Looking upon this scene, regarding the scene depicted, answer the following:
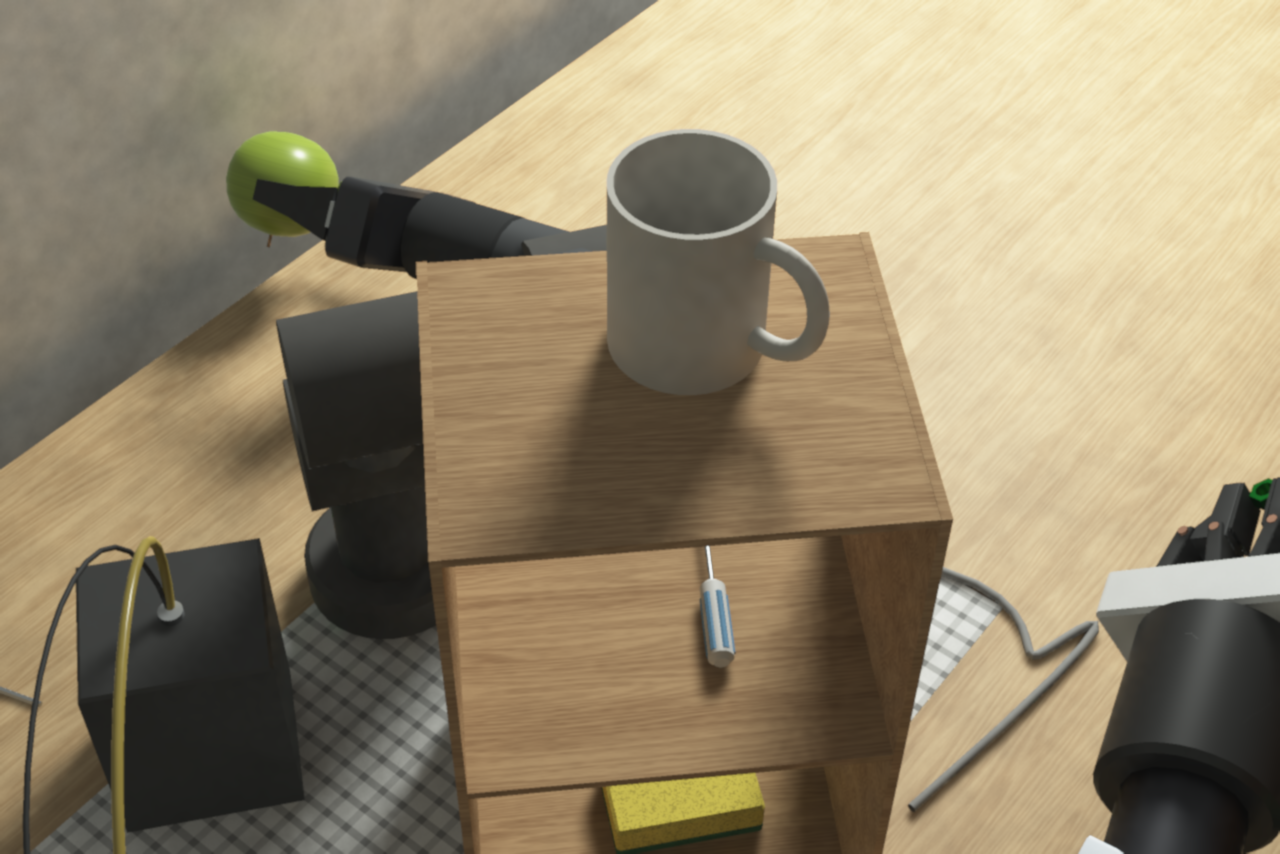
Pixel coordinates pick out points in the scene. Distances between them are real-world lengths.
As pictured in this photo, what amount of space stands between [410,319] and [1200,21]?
100.5 centimetres

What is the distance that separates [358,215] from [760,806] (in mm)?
493

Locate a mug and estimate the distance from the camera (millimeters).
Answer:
(703, 283), 786 millimeters

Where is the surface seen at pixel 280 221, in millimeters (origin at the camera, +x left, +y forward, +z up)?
(267, 1356, 152)

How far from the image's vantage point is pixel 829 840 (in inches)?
43.35

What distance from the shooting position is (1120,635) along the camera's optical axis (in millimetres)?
793

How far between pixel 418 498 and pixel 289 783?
0.629 ft

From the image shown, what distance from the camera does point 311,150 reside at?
136.0 centimetres

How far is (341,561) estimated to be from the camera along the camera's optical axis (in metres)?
1.204

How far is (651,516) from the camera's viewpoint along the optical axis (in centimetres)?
78.7

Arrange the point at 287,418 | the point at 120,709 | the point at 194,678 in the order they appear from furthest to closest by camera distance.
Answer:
the point at 287,418, the point at 194,678, the point at 120,709

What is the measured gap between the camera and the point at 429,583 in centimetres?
119.2

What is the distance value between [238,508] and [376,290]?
0.773 feet

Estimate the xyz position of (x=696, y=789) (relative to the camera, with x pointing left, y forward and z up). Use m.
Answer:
(-0.034, 1.093, -0.217)

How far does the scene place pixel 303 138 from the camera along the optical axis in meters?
1.371

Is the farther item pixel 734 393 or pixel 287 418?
pixel 287 418

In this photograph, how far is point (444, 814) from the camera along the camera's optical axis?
1117 mm

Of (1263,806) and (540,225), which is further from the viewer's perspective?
(540,225)
